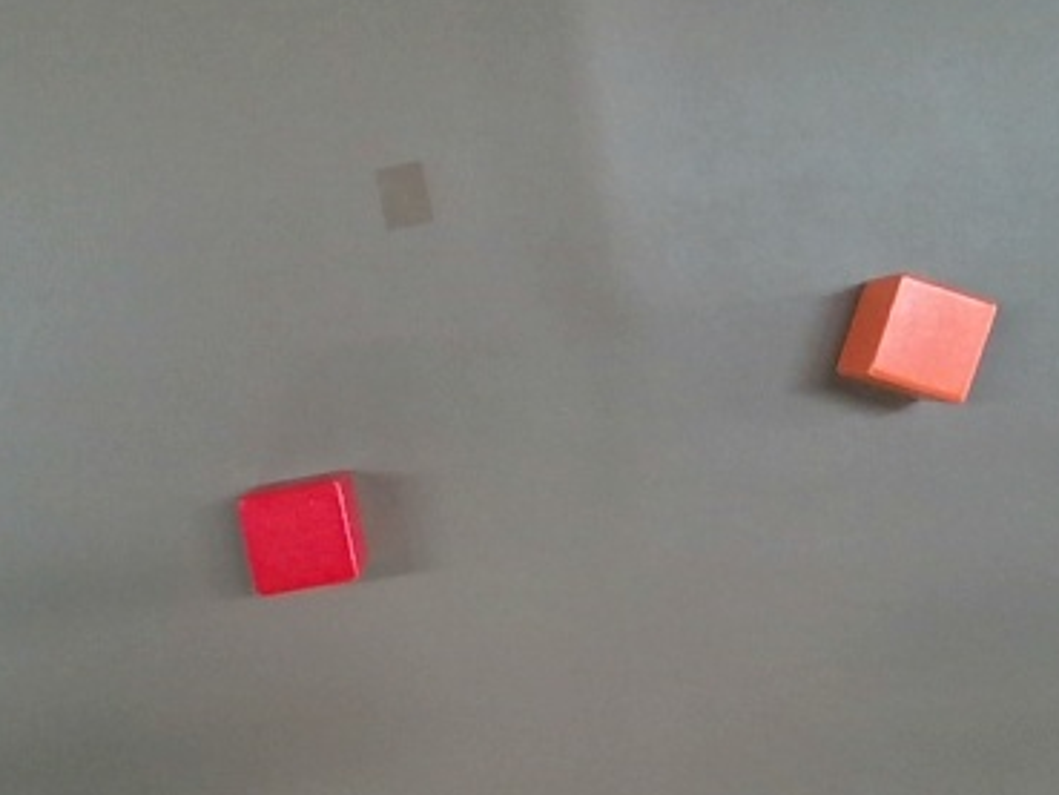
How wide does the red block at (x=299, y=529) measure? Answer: Approx. 5.5 cm.
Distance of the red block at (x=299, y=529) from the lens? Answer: Approx. 52.2 cm.
